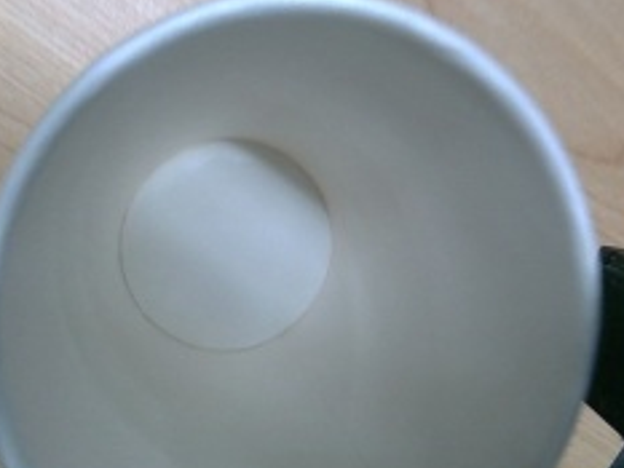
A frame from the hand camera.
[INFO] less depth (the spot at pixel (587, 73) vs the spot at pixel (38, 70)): spot at pixel (38, 70)
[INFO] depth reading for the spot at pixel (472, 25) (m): 0.180
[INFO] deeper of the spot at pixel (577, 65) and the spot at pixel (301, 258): spot at pixel (577, 65)
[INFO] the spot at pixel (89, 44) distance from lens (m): 0.152
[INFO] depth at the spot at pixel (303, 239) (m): 0.154
